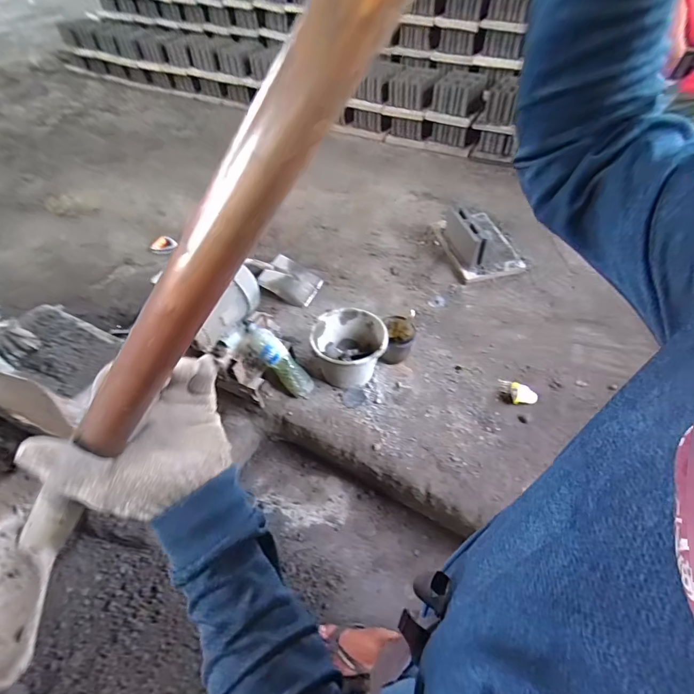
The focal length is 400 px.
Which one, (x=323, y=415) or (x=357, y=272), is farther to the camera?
(x=357, y=272)

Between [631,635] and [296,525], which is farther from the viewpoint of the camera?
[296,525]

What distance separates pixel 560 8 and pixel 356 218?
1.935m

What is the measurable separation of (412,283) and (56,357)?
132.4cm

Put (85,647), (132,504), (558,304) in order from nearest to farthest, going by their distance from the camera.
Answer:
1. (132,504)
2. (85,647)
3. (558,304)

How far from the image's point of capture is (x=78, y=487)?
29.0cm

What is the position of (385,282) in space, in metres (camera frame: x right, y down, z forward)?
(0.172, -0.289, 1.802)

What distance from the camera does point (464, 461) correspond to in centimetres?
119.5

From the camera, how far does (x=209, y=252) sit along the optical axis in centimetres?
22.7

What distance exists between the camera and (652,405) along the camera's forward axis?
0.233 meters

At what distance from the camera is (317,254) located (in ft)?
6.374

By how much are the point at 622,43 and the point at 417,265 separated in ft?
5.277

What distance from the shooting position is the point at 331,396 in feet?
4.555

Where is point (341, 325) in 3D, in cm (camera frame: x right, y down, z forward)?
(-2.0, -7.8, 145.3)

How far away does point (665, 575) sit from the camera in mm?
154

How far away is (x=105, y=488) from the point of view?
295 millimetres

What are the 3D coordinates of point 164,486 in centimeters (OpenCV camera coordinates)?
(-14.1, 10.8, 30.9)

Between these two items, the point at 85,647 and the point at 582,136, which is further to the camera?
the point at 85,647

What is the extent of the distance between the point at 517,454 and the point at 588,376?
1.464ft

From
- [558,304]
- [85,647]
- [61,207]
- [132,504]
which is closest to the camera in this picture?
[132,504]

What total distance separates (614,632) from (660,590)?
2.4cm

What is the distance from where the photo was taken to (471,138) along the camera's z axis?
2320mm

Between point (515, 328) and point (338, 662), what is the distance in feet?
4.135
